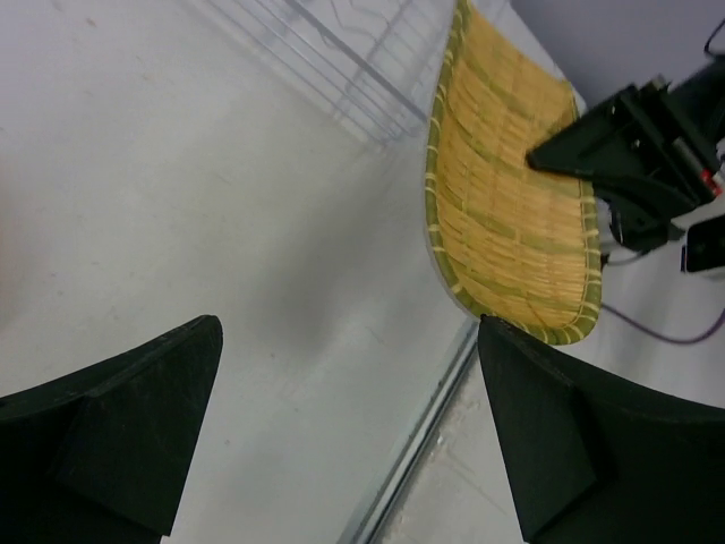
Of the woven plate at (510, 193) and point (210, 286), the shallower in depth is the woven plate at (510, 193).
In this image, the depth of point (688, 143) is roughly 30.2 centimetres.
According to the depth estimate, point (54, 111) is 37.2 centimetres from the camera.
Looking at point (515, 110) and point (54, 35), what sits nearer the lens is point (515, 110).
